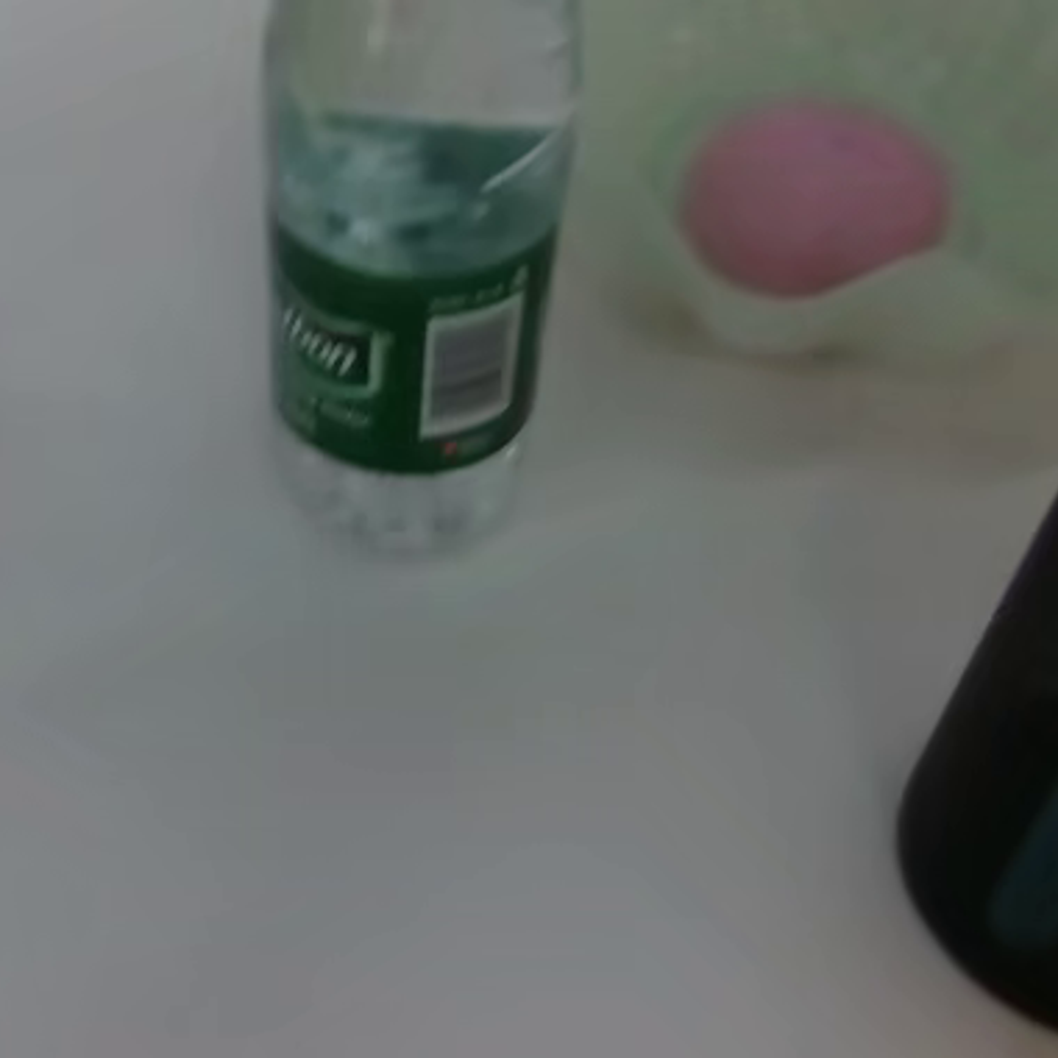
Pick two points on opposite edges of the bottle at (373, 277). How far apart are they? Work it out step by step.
Real size: about 5.9 cm
Opposite edges: (271, 277), (552, 277)
Size in pixels = 552 - 271 = 281 px
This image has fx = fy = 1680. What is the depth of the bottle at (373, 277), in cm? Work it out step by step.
Distance from the camera = focal length * real size / size in pixels = 1680 * 5.9 / 281 = 35.3 cm
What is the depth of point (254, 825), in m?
0.35
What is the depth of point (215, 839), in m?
0.34
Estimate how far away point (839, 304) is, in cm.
40.9
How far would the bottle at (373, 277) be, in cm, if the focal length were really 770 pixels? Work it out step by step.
Distance from the camera = focal length * real size / size in pixels = 770 * 5.9 / 281 = 16.2 cm
